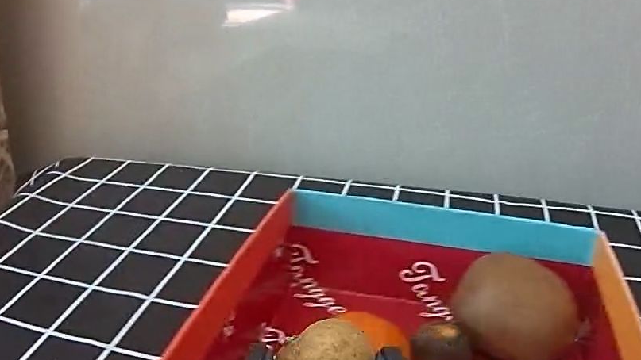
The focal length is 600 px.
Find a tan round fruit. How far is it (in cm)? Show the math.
Pixel: (513, 306)
Endpoints: (489, 355), (544, 266)
Size in the image = √((544 − 489)² + (355 − 266)²) = 105 px
True size ≈ 5.0 cm
Distance = focal length × true size ÷ size in the image = 600 × 5.0 ÷ 105 = 28.6 cm
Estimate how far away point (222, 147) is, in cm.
54.8
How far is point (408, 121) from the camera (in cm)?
50.4
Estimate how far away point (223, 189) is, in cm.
46.3
